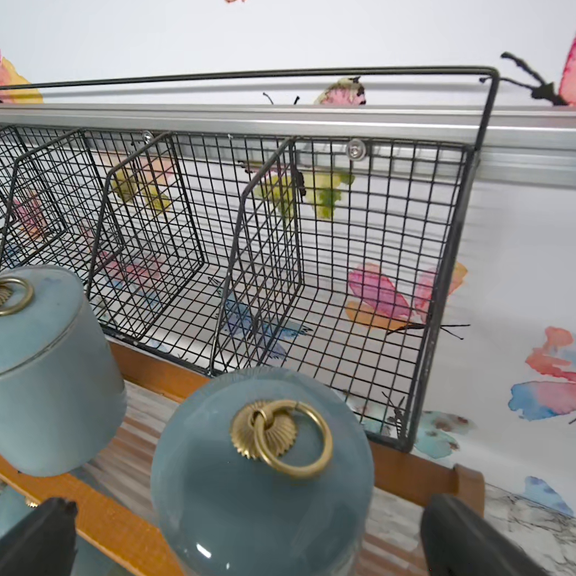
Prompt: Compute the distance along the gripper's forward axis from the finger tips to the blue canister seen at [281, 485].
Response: 0.016 m or so.

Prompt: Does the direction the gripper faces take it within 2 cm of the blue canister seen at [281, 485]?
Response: Yes.

